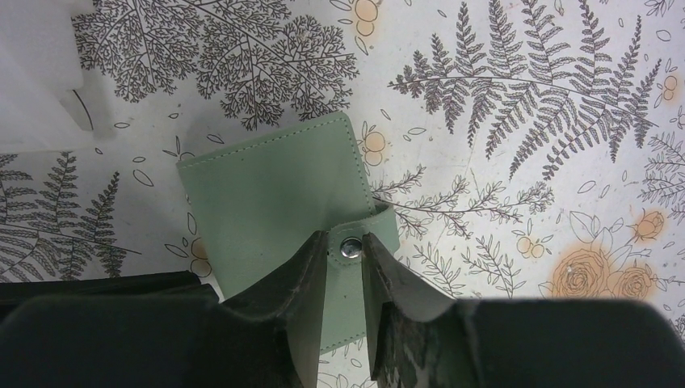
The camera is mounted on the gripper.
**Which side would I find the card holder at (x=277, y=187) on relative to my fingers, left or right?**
Left

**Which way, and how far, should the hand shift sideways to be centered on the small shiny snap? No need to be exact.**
Right: 3 mm

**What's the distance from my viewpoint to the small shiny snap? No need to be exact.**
154 mm

